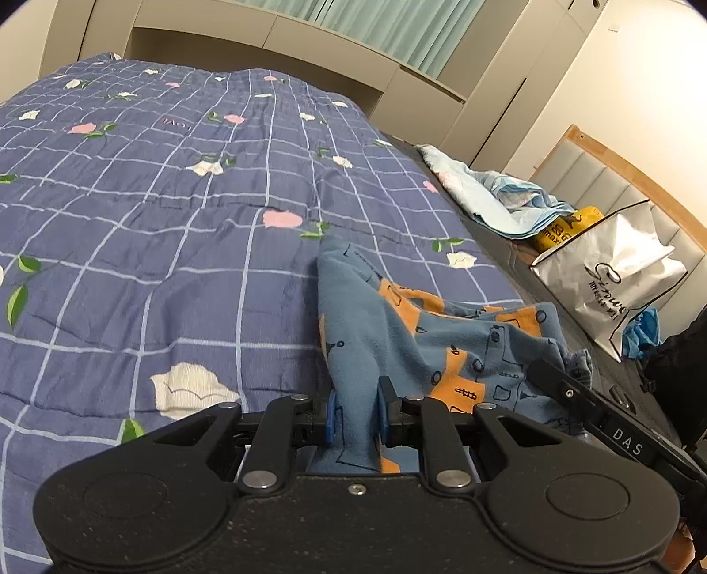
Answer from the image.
Where in the image do you see a crumpled light blue cloth, and how far from the camera (in millimeters)? (Use "unknown" if it's out of view.) (499, 199), 1023 mm
depth from camera for the spot at pixel (615, 315) Looking through the camera, the spot at pixel (615, 315) is about 574 mm away.
What is the distance between the camera and the white paper shopping bag? (Use "unknown" if it's out of view.) By my estimate, the white paper shopping bag is 549 mm from the camera.
Which is nearer in depth, the spot at pixel (489, 378) or the spot at pixel (496, 462)? Of the two, the spot at pixel (489, 378) and the spot at pixel (496, 462), the one nearest the camera is the spot at pixel (496, 462).
Find the purple-blue quilted bedspread and give the pixel. (Use "unknown" if it's out of view.) (177, 212)
